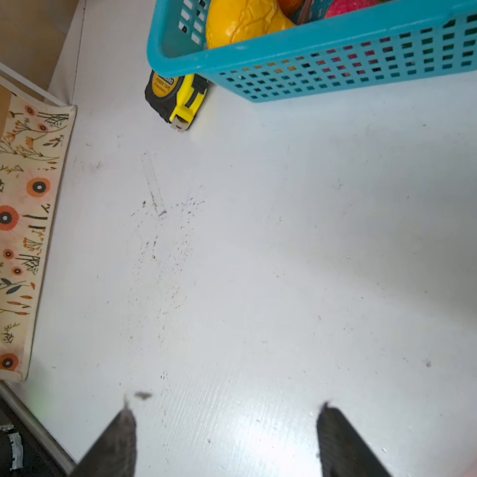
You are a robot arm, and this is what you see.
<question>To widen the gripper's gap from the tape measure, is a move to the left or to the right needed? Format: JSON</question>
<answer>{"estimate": "right"}</answer>
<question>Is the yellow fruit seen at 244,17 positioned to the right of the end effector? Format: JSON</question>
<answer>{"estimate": true}</answer>
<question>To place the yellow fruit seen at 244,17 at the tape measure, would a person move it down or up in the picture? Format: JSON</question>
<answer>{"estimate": "down"}</answer>
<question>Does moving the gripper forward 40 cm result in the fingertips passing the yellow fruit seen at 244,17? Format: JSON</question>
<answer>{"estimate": true}</answer>
